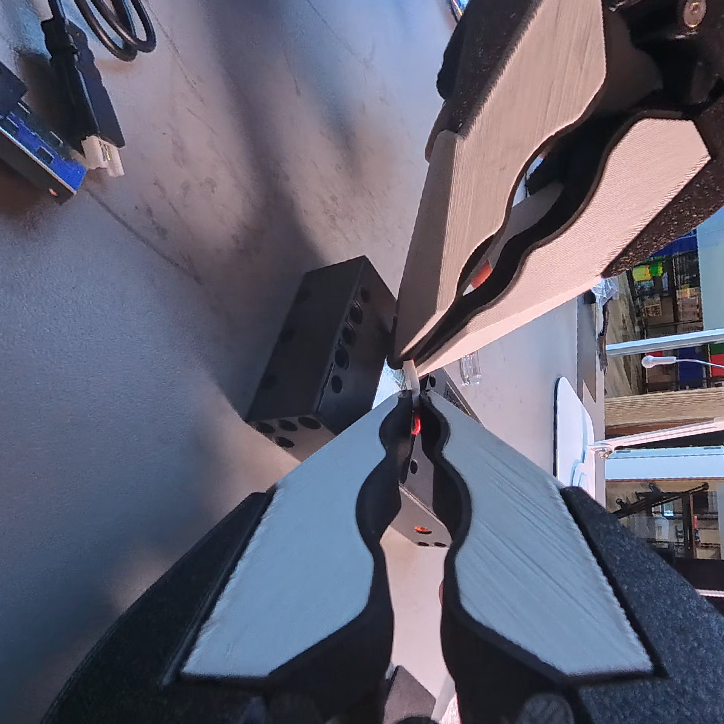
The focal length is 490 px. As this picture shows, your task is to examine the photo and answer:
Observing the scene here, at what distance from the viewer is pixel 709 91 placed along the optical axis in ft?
0.42

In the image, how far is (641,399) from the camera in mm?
2445

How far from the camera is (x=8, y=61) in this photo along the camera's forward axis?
0.358 feet

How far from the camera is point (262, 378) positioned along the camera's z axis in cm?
14.4

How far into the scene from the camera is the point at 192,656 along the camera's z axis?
6.3 cm

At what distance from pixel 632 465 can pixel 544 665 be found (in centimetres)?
414.1

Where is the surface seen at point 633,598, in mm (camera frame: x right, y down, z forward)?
(41, 36, 64)

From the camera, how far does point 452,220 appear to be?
0.14m

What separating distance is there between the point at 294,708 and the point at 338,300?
112mm

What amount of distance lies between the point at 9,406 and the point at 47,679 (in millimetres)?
50

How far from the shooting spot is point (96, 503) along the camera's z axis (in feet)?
0.34

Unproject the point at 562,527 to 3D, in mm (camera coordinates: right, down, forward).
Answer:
(36, 29, 79)

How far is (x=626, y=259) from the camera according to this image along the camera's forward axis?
141 mm

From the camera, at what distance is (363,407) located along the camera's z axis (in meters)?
0.14

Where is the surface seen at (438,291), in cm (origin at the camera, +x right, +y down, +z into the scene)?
(2.3, -1.8, 14.0)
